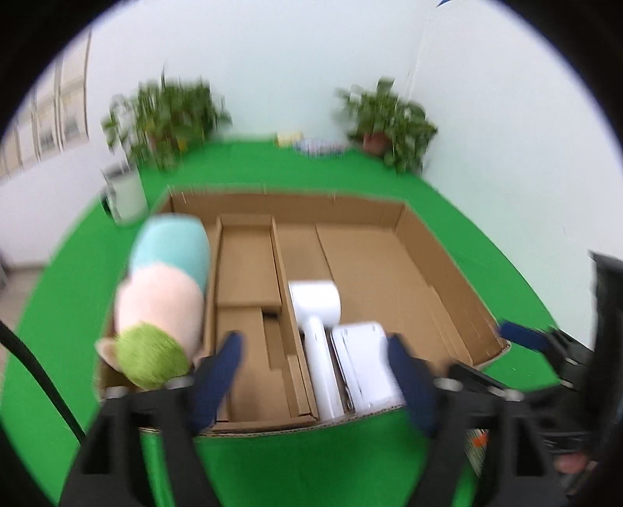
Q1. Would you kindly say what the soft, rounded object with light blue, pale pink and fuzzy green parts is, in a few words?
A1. A plush toy

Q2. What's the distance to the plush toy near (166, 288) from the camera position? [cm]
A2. 17.5

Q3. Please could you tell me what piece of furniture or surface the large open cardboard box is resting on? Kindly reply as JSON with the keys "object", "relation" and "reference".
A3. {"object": "open cardboard box", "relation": "on", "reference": "green table"}

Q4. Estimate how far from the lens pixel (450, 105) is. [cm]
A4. 70.3

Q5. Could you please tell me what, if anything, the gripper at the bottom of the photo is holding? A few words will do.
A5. Nothing, it looks empty.

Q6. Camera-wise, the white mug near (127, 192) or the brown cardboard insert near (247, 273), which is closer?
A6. brown cardboard insert

